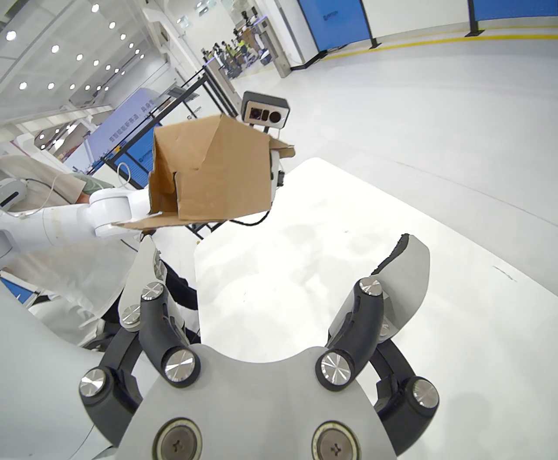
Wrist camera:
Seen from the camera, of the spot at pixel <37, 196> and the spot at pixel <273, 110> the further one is the spot at pixel <37, 196>.
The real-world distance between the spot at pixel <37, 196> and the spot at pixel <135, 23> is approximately 654 centimeters.
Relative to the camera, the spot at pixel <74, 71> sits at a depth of 463 centimeters.
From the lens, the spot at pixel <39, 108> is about 457 centimeters away.
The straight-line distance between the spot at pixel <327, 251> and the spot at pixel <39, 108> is 719 centimeters.
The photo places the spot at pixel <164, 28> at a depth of 463 centimeters.
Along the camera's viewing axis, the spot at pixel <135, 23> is 467 centimeters out.
